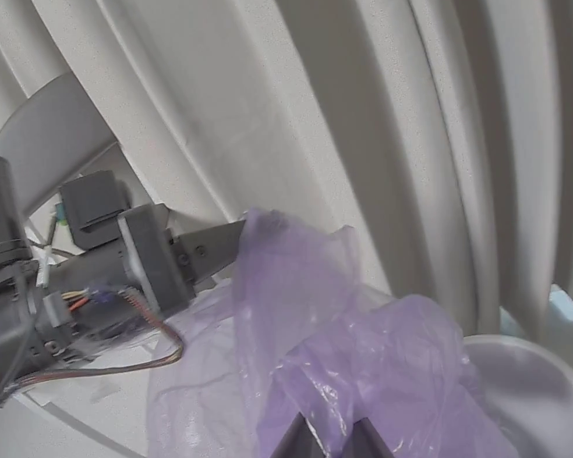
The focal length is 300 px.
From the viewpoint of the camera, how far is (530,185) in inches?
12.02

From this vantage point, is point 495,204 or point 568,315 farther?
point 568,315

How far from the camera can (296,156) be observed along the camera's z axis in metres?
0.48

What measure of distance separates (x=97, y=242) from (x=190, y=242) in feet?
0.17

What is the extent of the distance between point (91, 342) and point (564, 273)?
2.270 feet

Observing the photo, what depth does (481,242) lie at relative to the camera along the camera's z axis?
0.35 m

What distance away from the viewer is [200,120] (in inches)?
16.85

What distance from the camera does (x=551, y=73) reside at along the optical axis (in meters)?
0.21

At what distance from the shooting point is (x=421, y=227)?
1.367 ft

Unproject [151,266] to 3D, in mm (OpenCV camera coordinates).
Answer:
(-59, 16, 126)

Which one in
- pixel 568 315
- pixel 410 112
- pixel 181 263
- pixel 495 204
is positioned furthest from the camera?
pixel 568 315

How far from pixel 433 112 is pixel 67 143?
0.70 metres

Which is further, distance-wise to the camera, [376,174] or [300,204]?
[300,204]

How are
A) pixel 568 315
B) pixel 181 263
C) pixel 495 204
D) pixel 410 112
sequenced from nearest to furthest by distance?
pixel 181 263
pixel 410 112
pixel 495 204
pixel 568 315

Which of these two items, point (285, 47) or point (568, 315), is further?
point (568, 315)

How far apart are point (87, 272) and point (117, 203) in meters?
0.04

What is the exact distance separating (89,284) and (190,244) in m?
0.06

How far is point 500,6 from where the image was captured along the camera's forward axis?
0.712 ft

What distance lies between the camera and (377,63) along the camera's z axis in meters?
0.32

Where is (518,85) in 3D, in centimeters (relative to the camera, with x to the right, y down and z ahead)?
(24.8, -16.5, 25.4)

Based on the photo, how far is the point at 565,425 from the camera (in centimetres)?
20.2

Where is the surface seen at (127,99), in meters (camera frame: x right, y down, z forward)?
(-0.293, -0.235, 0.502)

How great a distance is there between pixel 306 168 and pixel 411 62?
25.5 centimetres
